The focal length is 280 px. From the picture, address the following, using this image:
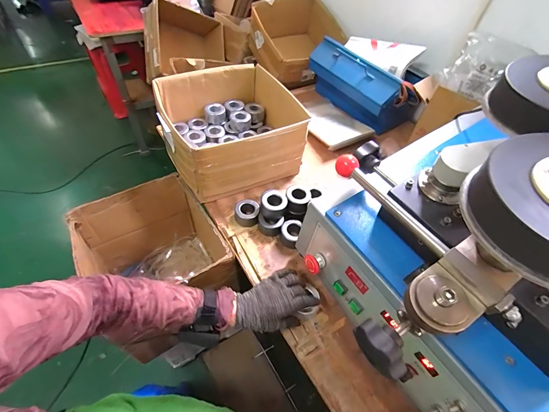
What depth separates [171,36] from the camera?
136.3 cm

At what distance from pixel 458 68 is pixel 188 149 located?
0.74 metres

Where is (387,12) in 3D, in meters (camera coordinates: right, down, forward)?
(0.429, -0.738, 1.055)

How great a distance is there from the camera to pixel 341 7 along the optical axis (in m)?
1.31

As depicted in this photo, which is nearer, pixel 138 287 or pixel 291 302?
pixel 138 287

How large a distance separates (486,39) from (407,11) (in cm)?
37.4

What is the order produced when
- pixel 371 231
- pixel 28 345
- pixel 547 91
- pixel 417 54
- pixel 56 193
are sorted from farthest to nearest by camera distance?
pixel 56 193 > pixel 417 54 > pixel 371 231 > pixel 547 91 > pixel 28 345

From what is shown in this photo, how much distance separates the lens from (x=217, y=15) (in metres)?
1.36

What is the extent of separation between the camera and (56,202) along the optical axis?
5.182 ft

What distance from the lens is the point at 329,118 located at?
0.95m

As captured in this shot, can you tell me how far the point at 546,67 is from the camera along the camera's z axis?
32.0 cm

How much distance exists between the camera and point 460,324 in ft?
0.87

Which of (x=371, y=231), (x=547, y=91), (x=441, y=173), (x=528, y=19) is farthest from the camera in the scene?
(x=528, y=19)

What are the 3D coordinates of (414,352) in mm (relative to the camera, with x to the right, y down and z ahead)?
(205, 215, 407)

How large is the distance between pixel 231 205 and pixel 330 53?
0.63 metres

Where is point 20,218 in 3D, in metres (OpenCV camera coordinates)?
(-1.400, 0.069, 1.525)

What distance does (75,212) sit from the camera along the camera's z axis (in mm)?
668

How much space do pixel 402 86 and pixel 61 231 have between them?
190.5cm

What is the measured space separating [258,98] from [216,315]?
687 millimetres

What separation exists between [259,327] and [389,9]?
1193mm

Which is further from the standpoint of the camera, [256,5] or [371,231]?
[256,5]

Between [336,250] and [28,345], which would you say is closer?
[28,345]

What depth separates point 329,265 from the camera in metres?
0.53
